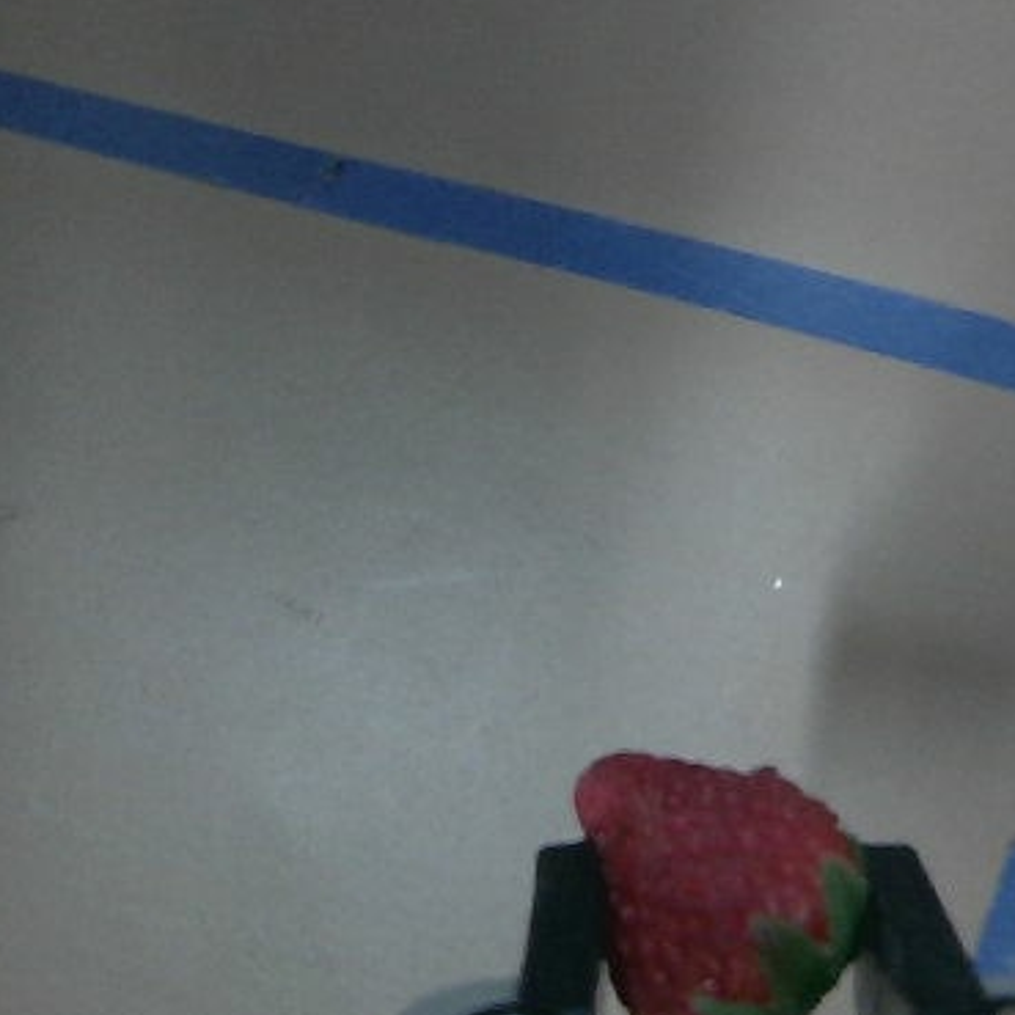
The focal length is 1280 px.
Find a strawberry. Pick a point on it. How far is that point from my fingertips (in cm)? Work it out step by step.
Where the fingertips would meet: at (727, 926), depth ≈ 16.0 cm
Strawberry: at (733, 876), depth ≈ 13.6 cm
Ahead = object depth − fingertip depth = 13.6 − 16.0 = -2.4 cm
Right of the fingertips ≈ -0.1 cm
Down from the fingertips ≈ -1.4 cm
Total distance = √(ahead² + right² + down²) = √((-2.4)² + (-0.1)² + (-1.4)²) = 2.8 cm
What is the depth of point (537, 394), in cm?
20.8
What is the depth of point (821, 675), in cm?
20.3
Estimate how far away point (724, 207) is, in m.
0.20
